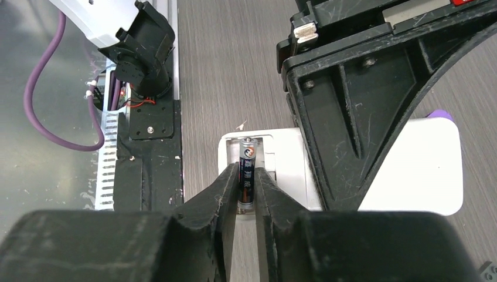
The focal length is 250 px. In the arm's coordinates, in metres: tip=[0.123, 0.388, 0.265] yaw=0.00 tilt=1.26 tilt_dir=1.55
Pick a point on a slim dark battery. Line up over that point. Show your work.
Slim dark battery: pixel (247, 142)
Going straight down, the gripper lands at: (244, 170)
Offset right in the picture ~ 0.000 m
Offset up in the picture ~ 0.012 m
Picture right, in the arm's axes = (cos(yaw), sin(yaw)) = (cos(0.00), sin(0.00)) = (1.000, 0.000)
Picture up, in the arm's axes = (-sin(yaw), cos(yaw)) = (0.000, 1.000)
Move = offset right * picture right + offset up * picture up = 0.000 * (1.000, 0.000) + 0.012 * (0.000, 1.000) = (0.000, 0.012) m
Goal = tip + move = (0.123, 0.388) + (0.000, 0.012) = (0.123, 0.400) m
Distance to move = sqrt(0.000**2 + 0.012**2) = 0.012 m
Lined up already (within 0.02 m)? 0.012 < 0.02, so yes
